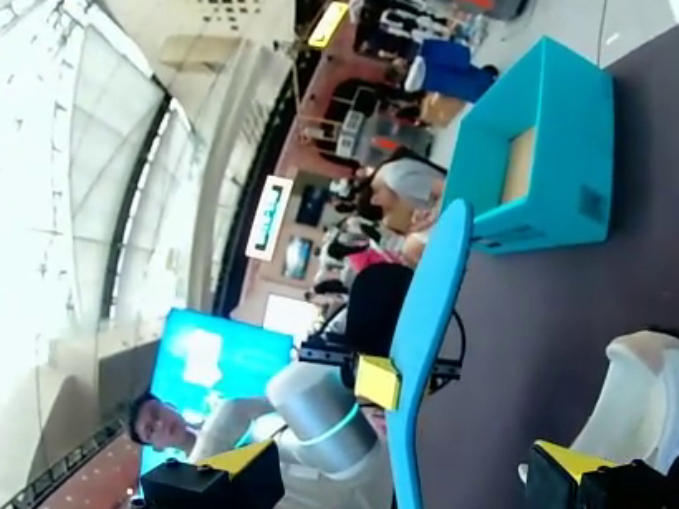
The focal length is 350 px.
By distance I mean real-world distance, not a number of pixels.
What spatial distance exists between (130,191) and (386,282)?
6246 millimetres

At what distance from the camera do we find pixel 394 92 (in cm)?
601.0

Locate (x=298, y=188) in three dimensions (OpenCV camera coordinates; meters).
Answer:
(-0.852, -1.366, 7.071)

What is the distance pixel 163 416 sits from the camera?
3.203ft

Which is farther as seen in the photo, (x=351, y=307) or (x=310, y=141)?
(x=310, y=141)

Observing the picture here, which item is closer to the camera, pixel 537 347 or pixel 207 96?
pixel 537 347

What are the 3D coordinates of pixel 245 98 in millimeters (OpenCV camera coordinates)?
(-1895, -3046, 6156)

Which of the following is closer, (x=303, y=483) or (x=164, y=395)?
(x=303, y=483)

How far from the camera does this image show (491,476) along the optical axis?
46.2 centimetres

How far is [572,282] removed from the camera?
42.0 centimetres

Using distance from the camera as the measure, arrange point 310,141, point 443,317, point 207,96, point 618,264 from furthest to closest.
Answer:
point 310,141 > point 207,96 > point 618,264 > point 443,317

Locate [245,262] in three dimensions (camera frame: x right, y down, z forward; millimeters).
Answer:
(-1912, 118, 6967)

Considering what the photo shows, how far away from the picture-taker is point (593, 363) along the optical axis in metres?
0.330

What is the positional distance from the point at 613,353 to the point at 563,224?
0.755ft

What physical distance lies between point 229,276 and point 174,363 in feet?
18.589

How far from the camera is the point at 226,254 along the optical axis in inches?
275.10

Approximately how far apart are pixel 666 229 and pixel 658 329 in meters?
0.115

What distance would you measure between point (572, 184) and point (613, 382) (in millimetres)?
258

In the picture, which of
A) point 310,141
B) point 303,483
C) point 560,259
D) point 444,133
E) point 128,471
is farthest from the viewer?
point 310,141

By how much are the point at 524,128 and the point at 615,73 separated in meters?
0.280

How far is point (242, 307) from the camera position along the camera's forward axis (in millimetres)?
6778

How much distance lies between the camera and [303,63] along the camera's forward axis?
648.9 centimetres

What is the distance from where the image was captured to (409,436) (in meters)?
0.161
